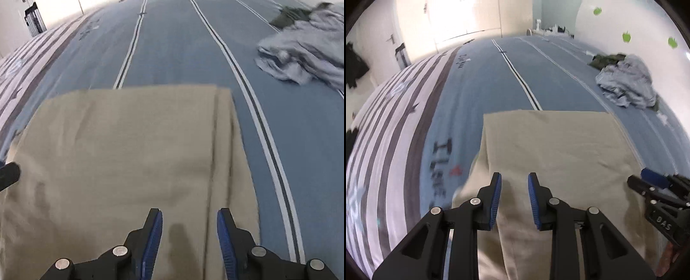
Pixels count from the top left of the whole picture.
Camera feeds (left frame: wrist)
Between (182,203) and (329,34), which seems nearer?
(182,203)

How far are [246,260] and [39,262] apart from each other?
0.543 ft

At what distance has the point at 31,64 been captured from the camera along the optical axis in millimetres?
417

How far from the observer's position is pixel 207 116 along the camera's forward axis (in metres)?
0.180

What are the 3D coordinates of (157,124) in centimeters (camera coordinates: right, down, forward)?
(-1.3, -1.4, 18.3)

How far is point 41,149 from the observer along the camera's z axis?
188mm

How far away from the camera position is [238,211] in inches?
4.98

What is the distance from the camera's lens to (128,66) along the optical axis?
0.265 m

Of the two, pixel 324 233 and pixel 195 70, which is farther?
pixel 195 70

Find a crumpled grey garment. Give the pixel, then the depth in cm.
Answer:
[326,47], 20.9 cm

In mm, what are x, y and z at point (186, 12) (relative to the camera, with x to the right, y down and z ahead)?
(26, -304, 397)

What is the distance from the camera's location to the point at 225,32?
0.298 m

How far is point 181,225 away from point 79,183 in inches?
3.81

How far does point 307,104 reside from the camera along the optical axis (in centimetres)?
17.8

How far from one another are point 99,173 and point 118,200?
32mm

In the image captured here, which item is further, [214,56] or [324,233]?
[214,56]

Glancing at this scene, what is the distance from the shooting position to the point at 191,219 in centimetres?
12.7

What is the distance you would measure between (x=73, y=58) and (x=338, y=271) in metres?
0.481
